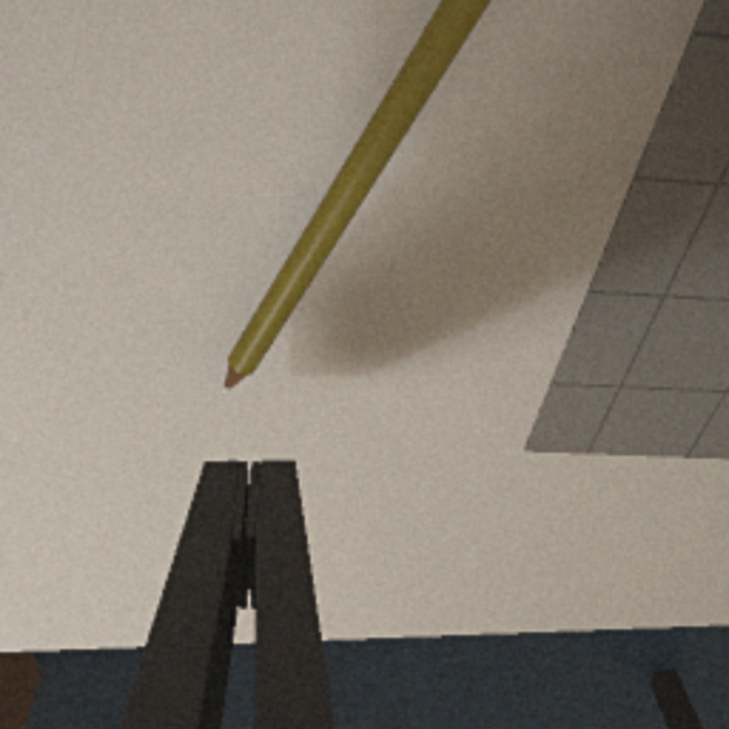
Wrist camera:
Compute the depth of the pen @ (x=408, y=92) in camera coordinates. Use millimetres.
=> The estimated depth of the pen @ (x=408, y=92) from the camera is 108 mm.
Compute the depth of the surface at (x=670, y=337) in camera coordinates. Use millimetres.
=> The estimated depth of the surface at (x=670, y=337) from the camera is 161 mm.
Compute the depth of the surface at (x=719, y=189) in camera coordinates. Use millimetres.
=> The estimated depth of the surface at (x=719, y=189) from the camera is 134 mm.
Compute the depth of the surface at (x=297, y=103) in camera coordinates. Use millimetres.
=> The estimated depth of the surface at (x=297, y=103) from the camera is 114 mm.
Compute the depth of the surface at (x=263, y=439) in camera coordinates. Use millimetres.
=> The estimated depth of the surface at (x=263, y=439) from the camera is 173 mm.
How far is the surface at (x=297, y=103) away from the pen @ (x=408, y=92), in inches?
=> In the real scene, the surface at (x=297, y=103) and the pen @ (x=408, y=92) are separated by 0.8 in, point to point.
